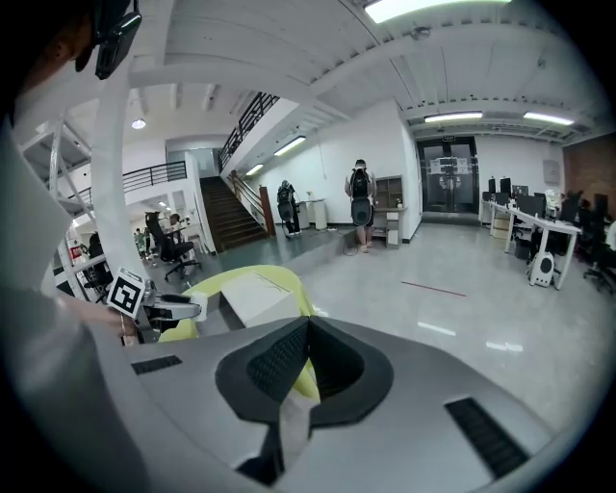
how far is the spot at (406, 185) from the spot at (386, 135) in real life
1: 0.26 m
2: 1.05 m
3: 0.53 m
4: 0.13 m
2
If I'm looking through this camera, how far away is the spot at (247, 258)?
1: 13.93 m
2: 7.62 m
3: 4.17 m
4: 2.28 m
4
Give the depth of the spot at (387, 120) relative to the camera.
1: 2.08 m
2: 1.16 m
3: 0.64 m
1
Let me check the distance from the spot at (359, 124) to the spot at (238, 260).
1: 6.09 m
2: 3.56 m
2
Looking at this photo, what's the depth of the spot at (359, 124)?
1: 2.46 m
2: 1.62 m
1
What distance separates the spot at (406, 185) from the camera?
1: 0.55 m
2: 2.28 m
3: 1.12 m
2
